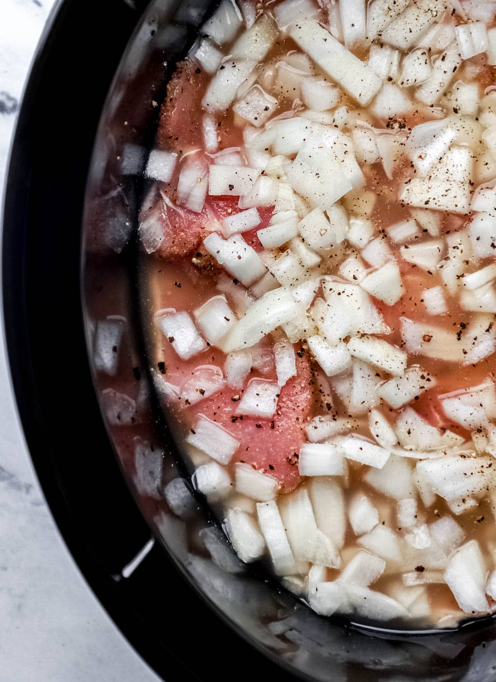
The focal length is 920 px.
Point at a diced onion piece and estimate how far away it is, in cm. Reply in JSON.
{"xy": [336, 61], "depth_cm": 29.3}
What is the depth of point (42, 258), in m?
0.262
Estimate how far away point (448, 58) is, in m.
0.294
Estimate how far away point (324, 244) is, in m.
0.295
